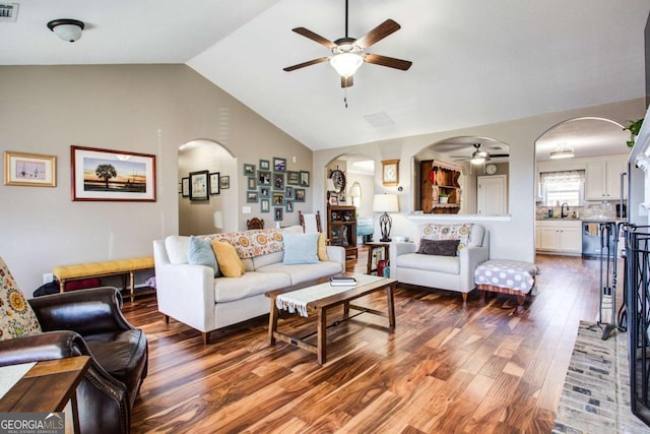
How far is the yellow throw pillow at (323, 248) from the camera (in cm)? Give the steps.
Endpoints: (323, 232), (322, 261)
Physical size ≈ 35.6 cm
Size in the image = sqrt((323 - 322)^2 + (261 - 232)^2) = 29 px
Focal length ≈ 340 px
Distance from the camera = focal length * physical size / size in the image = 340 * 35.6 / 29 = 417.4 cm
